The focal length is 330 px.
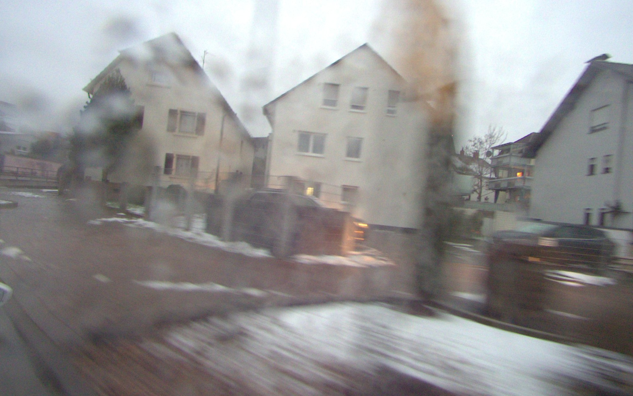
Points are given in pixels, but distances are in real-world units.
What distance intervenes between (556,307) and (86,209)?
14.9m

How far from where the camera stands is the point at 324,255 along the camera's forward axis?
8.14 meters

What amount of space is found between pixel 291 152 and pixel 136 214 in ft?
32.1

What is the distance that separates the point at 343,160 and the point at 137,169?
39.2 ft

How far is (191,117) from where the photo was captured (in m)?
20.3

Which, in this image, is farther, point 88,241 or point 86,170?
point 86,170

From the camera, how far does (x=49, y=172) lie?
1737 inches

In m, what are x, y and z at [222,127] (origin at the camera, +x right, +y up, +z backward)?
(-5.96, 4.77, -20.39)

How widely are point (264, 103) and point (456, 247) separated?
312 cm

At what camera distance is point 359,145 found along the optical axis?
20.0 m

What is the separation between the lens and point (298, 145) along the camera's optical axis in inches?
784

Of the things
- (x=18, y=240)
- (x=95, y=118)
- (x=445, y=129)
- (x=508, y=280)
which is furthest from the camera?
(x=95, y=118)

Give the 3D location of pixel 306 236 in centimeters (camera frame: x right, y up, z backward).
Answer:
(-27, -67, -775)

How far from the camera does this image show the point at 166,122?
19999 millimetres

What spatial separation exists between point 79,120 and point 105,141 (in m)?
1.41

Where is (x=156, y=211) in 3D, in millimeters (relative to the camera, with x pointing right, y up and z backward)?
(-5576, -133, -11247)

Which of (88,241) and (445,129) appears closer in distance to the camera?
(445,129)

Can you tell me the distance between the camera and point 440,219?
4.42m

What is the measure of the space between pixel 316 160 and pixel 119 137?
10.8 meters

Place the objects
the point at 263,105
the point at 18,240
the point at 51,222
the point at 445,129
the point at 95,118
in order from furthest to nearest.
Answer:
the point at 95,118 > the point at 51,222 > the point at 18,240 > the point at 445,129 > the point at 263,105

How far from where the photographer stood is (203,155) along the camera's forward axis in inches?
788

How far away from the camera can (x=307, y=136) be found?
20.0 metres

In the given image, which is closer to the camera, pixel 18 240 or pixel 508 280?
pixel 508 280
